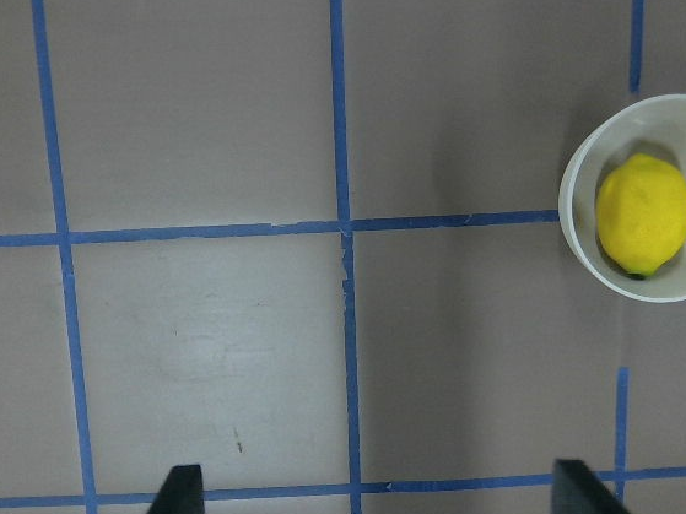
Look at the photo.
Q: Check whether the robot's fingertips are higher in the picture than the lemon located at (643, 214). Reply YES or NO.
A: NO
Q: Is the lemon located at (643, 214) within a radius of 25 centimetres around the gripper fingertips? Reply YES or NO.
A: NO
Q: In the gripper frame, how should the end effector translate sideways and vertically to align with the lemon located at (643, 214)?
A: right: 21.8 centimetres / up: 6.9 centimetres
